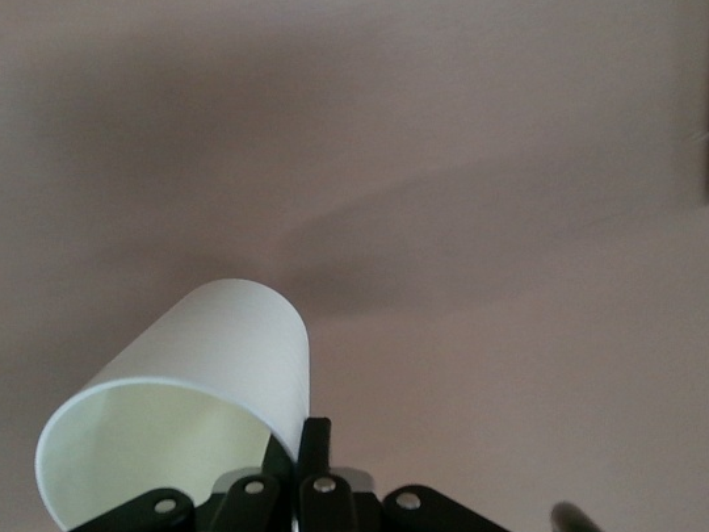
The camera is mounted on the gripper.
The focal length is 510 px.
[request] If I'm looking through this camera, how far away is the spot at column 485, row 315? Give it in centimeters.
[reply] 27.2 centimeters
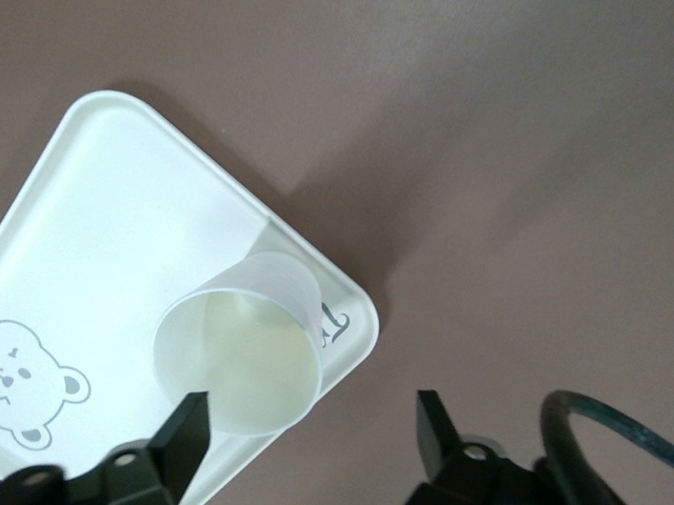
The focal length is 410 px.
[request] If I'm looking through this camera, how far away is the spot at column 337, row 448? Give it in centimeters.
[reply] 29.5 centimeters
